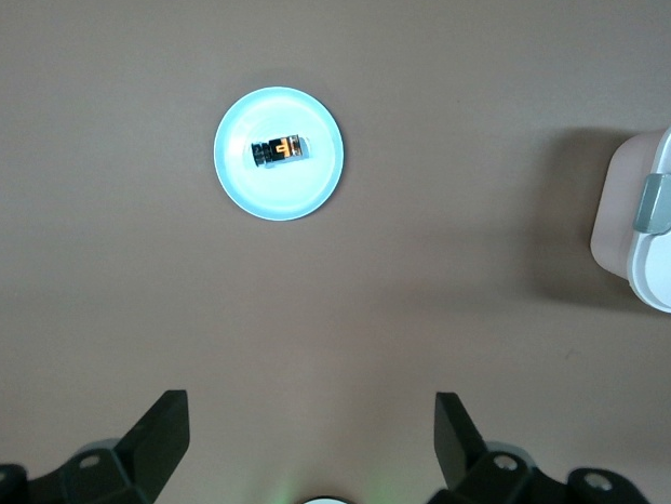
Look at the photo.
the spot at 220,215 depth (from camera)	63 cm.
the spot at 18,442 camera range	72 cm.
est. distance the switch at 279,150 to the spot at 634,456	74 cm.
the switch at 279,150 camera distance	58 cm.
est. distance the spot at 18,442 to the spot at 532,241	91 cm.
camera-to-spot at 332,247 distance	63 cm.
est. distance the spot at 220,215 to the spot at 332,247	17 cm.
